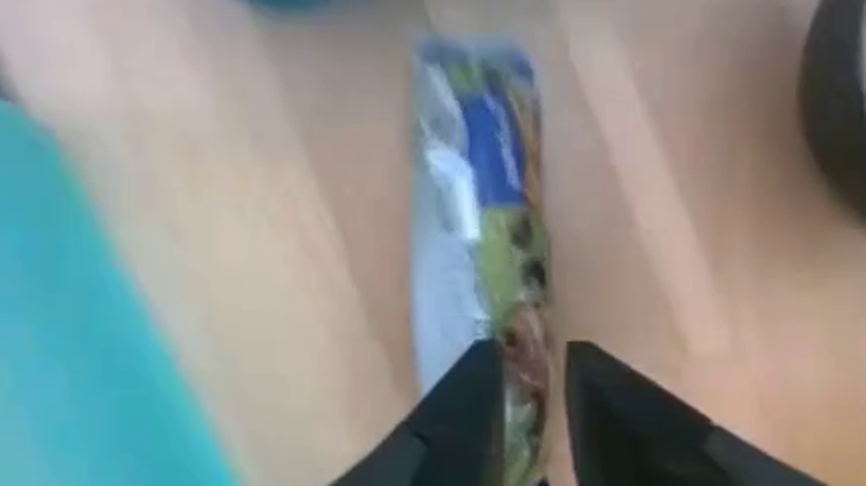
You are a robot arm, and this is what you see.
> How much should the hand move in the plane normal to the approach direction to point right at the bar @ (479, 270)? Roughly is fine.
Approximately 10 mm to the left and 2 mm up.
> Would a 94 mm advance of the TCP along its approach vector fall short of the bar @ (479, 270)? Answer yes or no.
no
